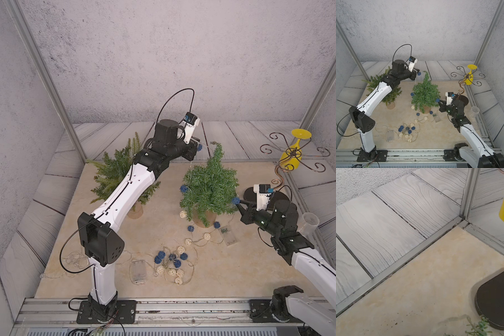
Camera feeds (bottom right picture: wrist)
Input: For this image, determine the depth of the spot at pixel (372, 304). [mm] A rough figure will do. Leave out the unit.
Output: 507
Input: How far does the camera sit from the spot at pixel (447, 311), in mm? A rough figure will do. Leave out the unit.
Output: 515
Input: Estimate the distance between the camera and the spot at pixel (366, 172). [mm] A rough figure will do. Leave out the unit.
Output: 502
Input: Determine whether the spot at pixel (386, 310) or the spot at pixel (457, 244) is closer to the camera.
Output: spot at pixel (386, 310)
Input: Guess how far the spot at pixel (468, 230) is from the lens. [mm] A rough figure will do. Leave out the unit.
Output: 706
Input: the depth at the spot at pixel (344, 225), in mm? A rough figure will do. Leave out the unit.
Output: 527
